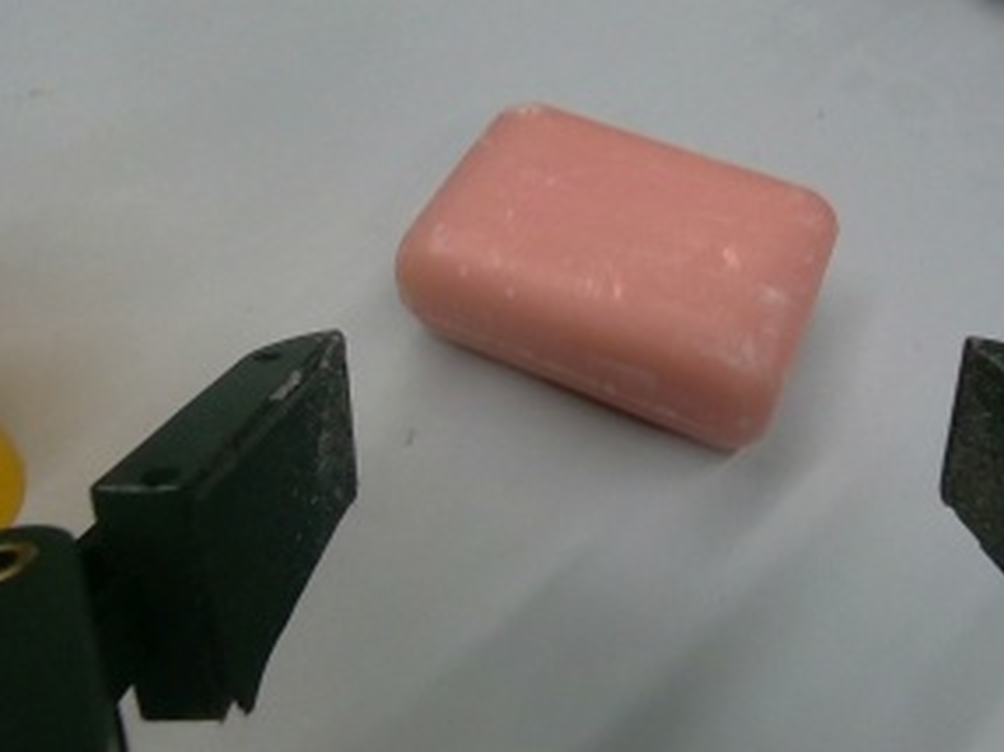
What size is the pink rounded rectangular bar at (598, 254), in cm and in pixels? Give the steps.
Actual size ~ 7.3 cm
Edge pixels: (440, 191), (800, 335)
Apparent size = sqrt((800 - 440)**2 + (335 - 191)**2) = 388 px
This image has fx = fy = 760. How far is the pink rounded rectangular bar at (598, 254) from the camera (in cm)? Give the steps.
Distance from the camera = focal length * actual size / apparent size = 760 * 7.3 / 388 = 14.3 cm
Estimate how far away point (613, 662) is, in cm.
12.8
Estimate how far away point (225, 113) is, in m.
0.202
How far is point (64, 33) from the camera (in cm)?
22.1
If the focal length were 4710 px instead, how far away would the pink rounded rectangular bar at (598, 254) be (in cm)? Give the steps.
Distance from the camera = focal length * actual size / apparent size = 4710 * 7.3 / 388 = 88.6 cm
